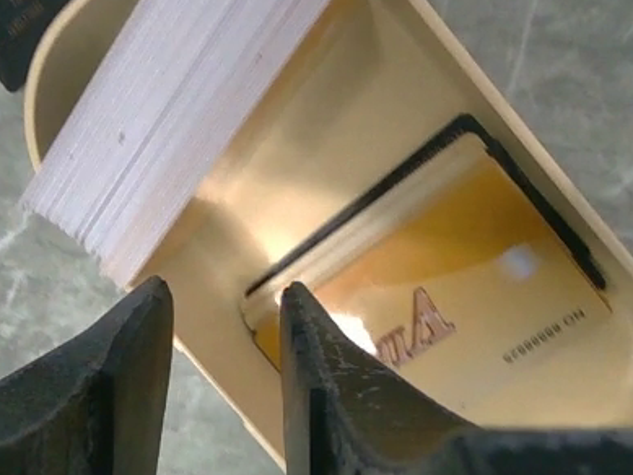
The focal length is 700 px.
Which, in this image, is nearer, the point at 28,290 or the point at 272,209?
the point at 272,209

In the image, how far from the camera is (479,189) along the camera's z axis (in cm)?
19.1

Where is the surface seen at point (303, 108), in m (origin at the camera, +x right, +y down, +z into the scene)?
(-0.004, -0.037, 0.201)

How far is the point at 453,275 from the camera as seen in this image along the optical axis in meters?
0.198

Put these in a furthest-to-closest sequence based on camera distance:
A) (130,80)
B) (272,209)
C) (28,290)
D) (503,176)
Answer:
(28,290) → (272,209) → (503,176) → (130,80)

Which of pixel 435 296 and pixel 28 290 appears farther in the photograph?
pixel 28 290

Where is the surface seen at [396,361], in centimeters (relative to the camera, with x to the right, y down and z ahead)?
(2.2, 3.6, 20.7)

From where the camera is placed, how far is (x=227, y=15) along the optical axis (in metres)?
0.140

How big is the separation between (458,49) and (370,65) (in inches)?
1.70

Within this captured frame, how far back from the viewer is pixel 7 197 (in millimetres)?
226

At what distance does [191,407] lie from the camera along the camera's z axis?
0.239 metres

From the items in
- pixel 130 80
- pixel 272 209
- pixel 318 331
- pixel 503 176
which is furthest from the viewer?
pixel 272 209

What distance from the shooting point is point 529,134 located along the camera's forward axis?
0.520 feet

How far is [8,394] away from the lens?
0.084 metres

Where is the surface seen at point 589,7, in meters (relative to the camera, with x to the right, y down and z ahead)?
(0.070, -0.060, 0.186)

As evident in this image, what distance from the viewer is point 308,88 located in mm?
199

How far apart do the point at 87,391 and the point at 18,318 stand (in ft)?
0.565

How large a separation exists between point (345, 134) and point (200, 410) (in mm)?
108

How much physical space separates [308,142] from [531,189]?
0.204 feet

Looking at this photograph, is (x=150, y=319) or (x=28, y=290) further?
(x=28, y=290)

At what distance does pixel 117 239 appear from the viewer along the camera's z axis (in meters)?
0.157

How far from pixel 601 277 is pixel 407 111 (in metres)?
0.069

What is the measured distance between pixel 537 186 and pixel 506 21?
4.5cm
